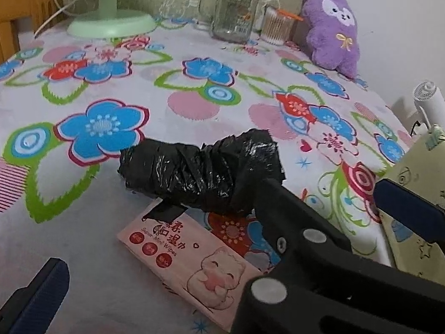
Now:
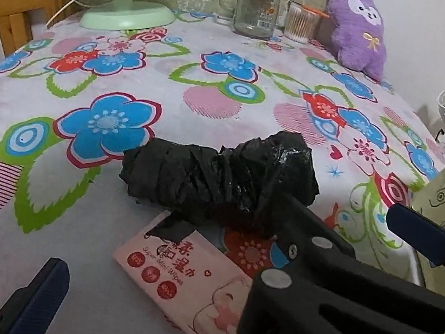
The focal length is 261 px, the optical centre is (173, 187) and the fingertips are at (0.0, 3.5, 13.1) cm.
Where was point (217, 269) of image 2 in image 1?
[204, 242]
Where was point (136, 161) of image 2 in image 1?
[131, 159]
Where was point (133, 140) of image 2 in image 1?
[126, 141]
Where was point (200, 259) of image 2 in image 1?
[189, 235]
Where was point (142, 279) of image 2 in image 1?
[143, 253]
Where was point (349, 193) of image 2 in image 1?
[318, 180]
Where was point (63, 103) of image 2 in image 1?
[60, 109]
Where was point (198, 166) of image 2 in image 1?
[184, 160]
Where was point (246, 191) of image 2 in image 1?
[224, 179]
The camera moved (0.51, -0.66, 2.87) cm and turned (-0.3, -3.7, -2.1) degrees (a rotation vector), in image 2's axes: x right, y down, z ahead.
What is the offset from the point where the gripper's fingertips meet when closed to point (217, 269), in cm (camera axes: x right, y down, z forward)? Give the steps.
Same point in image 1: (204, 242)
Lens distortion: too large to triangulate
Estimated depth ≈ 11.6 cm
Right of the camera ≈ 2.1 cm
Down from the camera ≈ 3.8 cm
From the fingertips = (right, down, depth) - fingertips = (2.1, 3.8, 11.6) - (0.0, 3.5, 13.1) = (2.1, 0.3, -1.5) cm
Is that point where the fingertips would close? maybe
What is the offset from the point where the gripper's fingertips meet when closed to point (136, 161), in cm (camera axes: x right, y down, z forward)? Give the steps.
Same point in image 1: (131, 159)
Lens distortion: too large to triangulate
Estimated depth ≈ 14.3 cm
Right of the camera = (x - centre x) * depth / focal length = (136 - 173) * 14.3 / 261 = -2.0 cm
Down from the camera = (y - centre y) * depth / focal length = (161 - 187) * 14.3 / 261 = -1.4 cm
From the fingertips = (right, down, depth) - fingertips = (-2.0, -1.4, 14.3) - (0.0, 3.5, 13.1) = (-2.0, -4.9, 1.2) cm
Is that point where the fingertips would close? no
